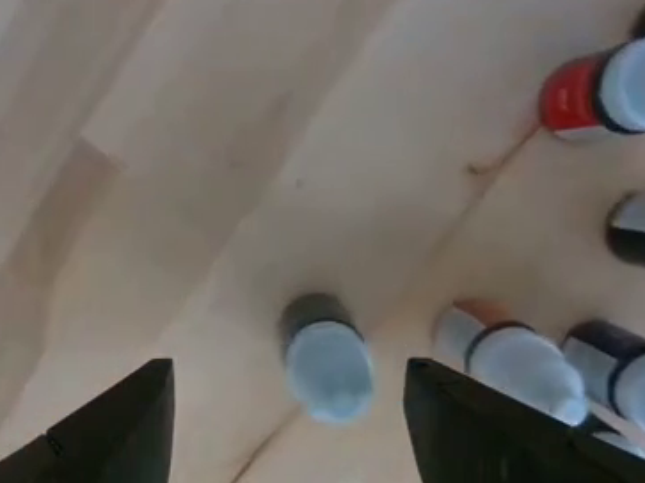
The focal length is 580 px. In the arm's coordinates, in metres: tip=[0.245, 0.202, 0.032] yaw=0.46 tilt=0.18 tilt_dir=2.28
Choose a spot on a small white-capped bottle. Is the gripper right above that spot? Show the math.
Small white-capped bottle: at (501, 350)
Going straight down, the gripper lands at: (301, 385)
Error right in the image ≈ 0.042 m
Error up in the image ≈ 0.004 m
Image right, in the arm's axes = (cos(yaw), sin(yaw)) = (cos(0.46), sin(0.46)) = (0.896, 0.444)
Image up, in the arm's axes = (-sin(yaw), cos(yaw)) = (-0.444, 0.896)
Move = error right × image right + error up × image up = 0.042 × (0.896, 0.444) + 0.004 × (-0.444, 0.896) = (0.036, 0.022) m
Target = tip + move = (0.245, 0.202) + (0.036, 0.022) = (0.281, 0.224) m
Distance to move = √(0.036² + 0.022²) = 0.042 m
Lined up (within 0.02 m)? 0.042 ≥ 0.02, so no
